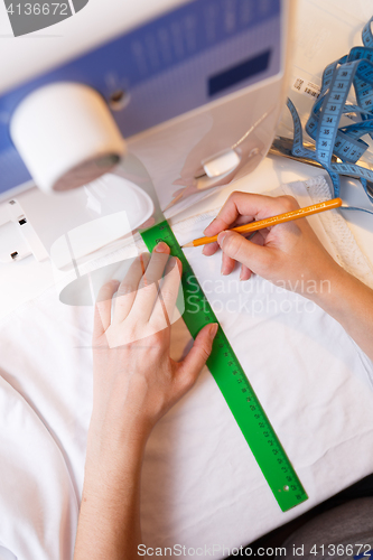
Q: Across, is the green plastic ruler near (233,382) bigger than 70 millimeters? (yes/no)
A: no
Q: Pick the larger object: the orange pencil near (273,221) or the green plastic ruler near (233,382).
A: the green plastic ruler
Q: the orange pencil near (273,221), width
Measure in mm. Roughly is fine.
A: 8 millimeters
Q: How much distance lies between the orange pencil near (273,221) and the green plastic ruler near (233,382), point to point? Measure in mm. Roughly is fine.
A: 167 millimeters
